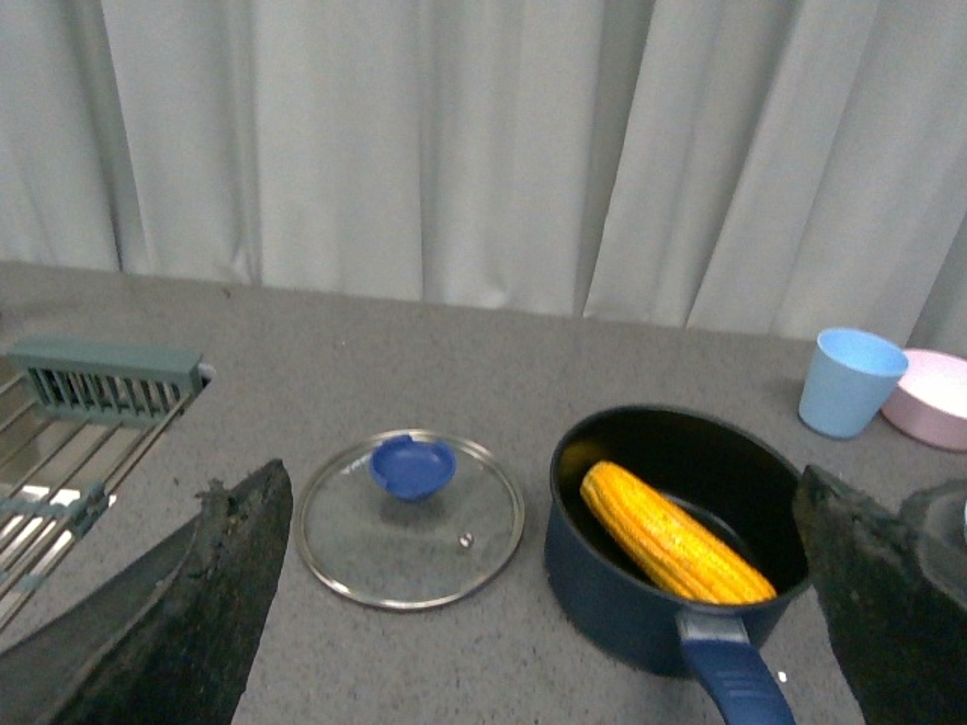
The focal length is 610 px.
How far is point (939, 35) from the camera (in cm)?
54.7
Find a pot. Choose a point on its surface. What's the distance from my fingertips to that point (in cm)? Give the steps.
Where the fingertips would meet: at (544, 481), depth ≈ 10.2 cm
Pot: at (706, 464), depth ≈ 44.6 cm
Forward = object depth - fingertip depth = 44.6 - 10.2 = 34.4 cm
Right of the fingertips ≈ 15.5 cm
Down from the fingertips ≈ 5.0 cm
Total distance = √(forward² + right² + down²) = √(34.4² + 15.5² + 5.0²) = 38.1 cm
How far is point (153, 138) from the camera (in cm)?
64.9
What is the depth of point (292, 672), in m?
0.350
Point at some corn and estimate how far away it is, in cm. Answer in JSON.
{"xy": [683, 558], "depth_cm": 36.1}
